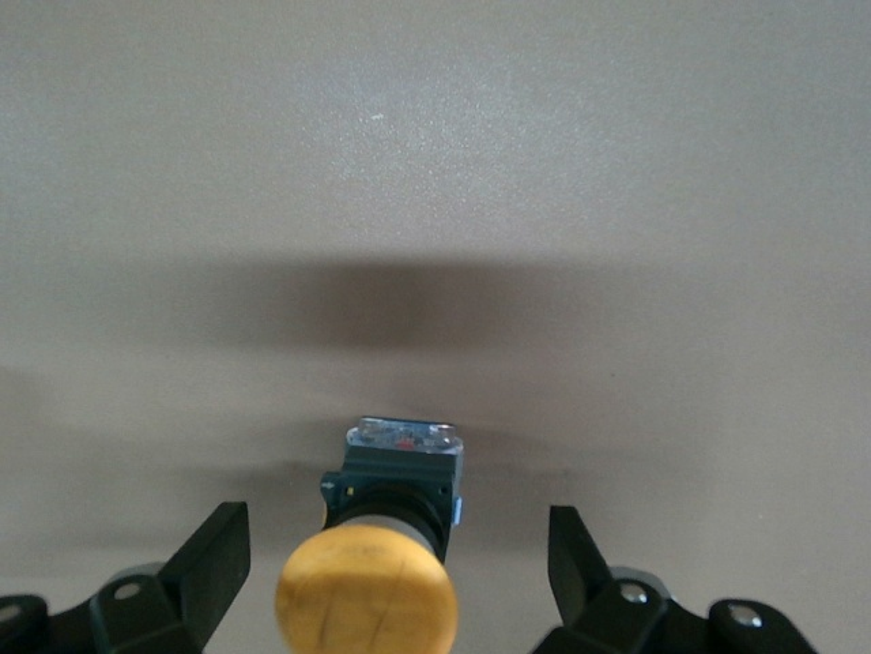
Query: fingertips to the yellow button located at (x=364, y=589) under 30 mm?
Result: nope
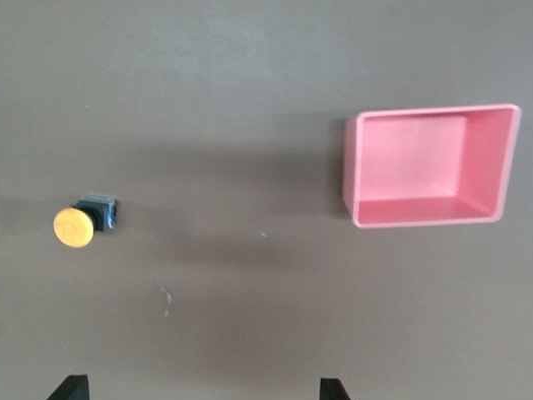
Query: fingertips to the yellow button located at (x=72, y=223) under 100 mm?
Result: nope
